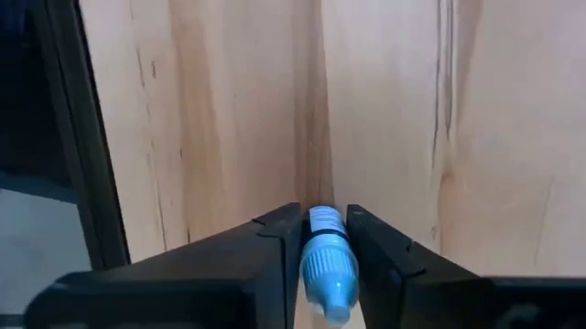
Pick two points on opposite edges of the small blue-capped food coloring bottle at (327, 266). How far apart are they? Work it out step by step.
True span ≈ 1.6 cm
Edges: (299, 266), (358, 266)
Apparent span = 358 - 299 = 59 px
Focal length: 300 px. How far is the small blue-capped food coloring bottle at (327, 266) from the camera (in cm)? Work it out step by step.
Distance = focal length * true span / apparent span = 300 * 1.6 / 59 = 8.1 cm
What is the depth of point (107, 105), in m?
0.12
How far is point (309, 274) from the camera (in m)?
0.08
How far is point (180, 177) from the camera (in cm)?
12.1
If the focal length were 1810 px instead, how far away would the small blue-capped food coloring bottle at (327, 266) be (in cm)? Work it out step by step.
Distance = focal length * true span / apparent span = 1810 * 1.6 / 59 = 49.1 cm
